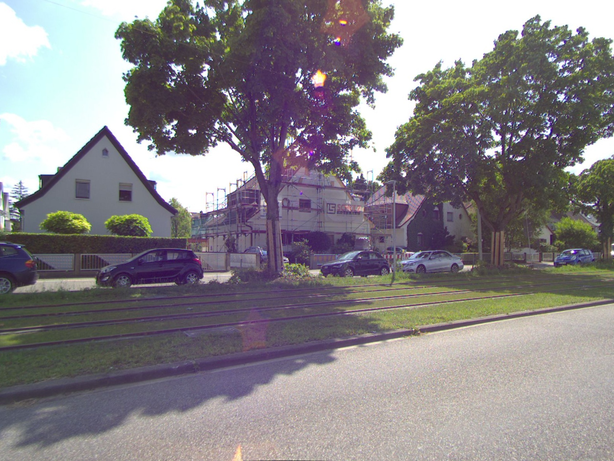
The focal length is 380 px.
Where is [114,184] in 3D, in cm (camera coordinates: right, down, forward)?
(-1320, -305, 2527)

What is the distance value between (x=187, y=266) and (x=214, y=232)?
24.2 meters

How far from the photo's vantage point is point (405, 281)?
1560 cm

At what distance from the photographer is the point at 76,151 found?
78.6 feet

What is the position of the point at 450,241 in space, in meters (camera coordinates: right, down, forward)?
(15.22, 1.17, 40.83)

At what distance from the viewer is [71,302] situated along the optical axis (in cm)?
938

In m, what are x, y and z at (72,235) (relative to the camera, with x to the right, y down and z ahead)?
(-12.12, 0.24, 18.98)

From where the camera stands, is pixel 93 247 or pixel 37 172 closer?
pixel 93 247

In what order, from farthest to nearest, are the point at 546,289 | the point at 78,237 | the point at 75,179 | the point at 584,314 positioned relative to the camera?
the point at 75,179
the point at 78,237
the point at 546,289
the point at 584,314

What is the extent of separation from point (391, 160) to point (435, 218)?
1673 cm

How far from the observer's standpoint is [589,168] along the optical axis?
3319cm

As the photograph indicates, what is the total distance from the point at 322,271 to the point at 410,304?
9590mm

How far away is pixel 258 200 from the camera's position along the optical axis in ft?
99.2

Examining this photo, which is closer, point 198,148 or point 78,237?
point 198,148

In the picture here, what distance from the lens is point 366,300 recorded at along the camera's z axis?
10149 millimetres

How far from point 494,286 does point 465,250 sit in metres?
24.1

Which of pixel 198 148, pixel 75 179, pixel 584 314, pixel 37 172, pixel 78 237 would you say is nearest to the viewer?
pixel 584 314

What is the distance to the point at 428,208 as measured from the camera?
42.6 m

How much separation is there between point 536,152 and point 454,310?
1721 cm

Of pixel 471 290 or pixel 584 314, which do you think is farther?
pixel 471 290

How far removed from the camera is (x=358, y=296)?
11.1 meters

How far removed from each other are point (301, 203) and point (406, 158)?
9.22 m

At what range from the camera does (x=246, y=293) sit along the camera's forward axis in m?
11.3
